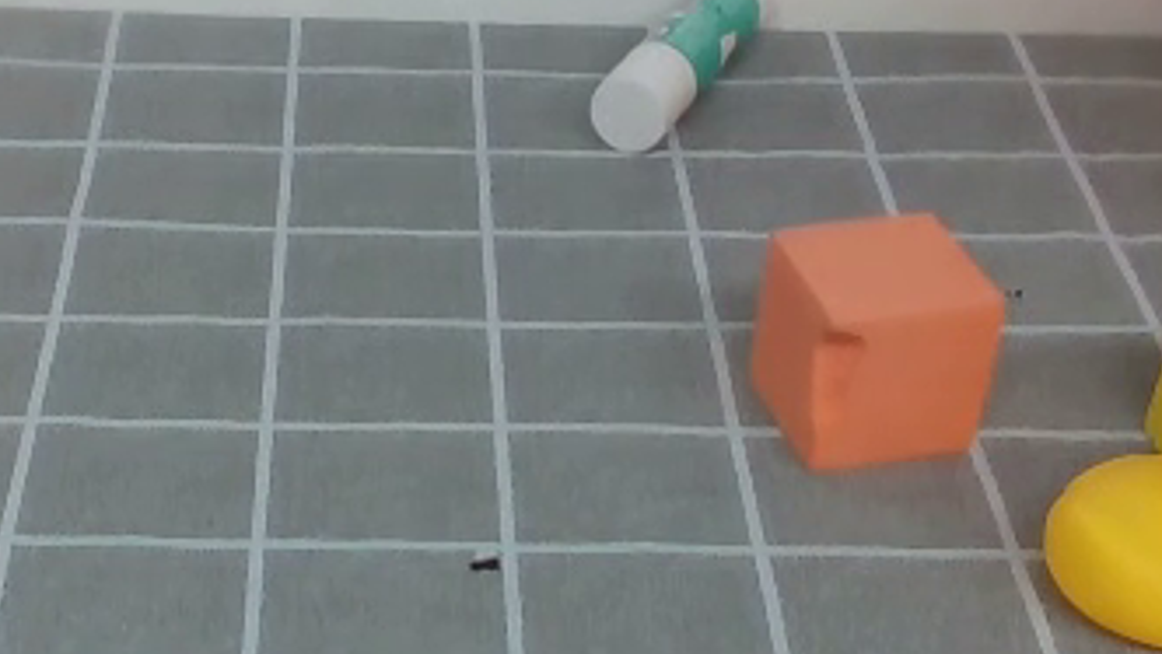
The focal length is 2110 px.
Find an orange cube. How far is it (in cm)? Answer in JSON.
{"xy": [883, 320], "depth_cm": 40.8}
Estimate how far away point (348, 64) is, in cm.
56.5
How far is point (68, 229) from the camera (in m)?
0.498
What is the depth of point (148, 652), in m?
0.385
